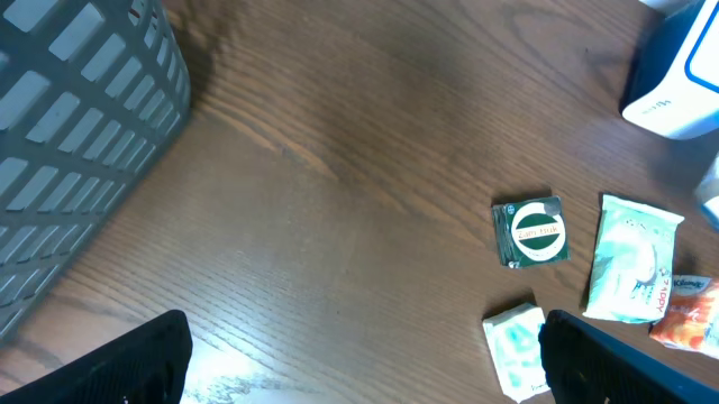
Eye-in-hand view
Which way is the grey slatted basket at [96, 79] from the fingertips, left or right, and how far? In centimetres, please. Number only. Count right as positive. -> -13.4
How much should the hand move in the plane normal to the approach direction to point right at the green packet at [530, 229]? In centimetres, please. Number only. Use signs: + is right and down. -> (16.0, 10.2)
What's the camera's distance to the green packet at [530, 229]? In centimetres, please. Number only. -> 34.4
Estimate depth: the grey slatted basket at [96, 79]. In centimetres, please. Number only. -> 18.3
